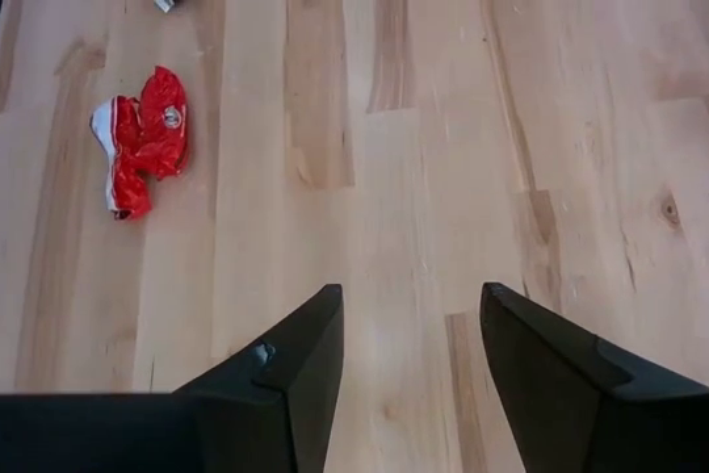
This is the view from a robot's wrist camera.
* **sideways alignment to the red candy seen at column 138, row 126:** 164 millimetres left
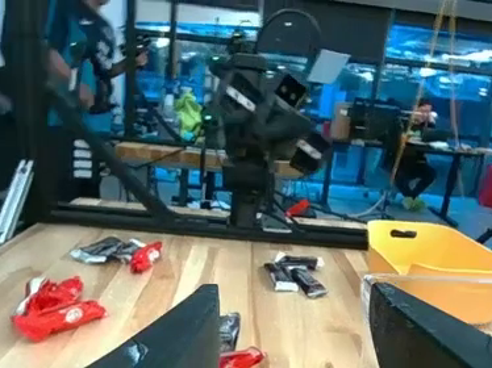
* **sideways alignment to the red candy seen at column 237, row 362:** 38 millimetres left
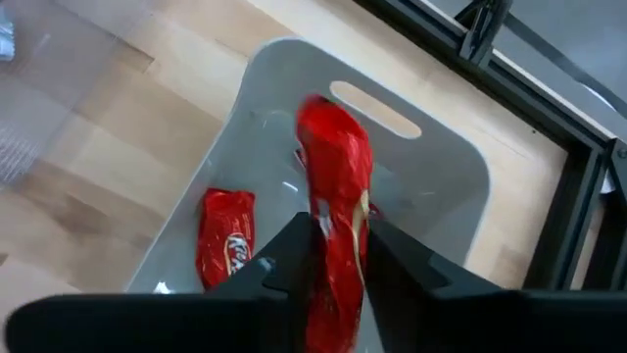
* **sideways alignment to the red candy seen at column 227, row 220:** 61 millimetres left
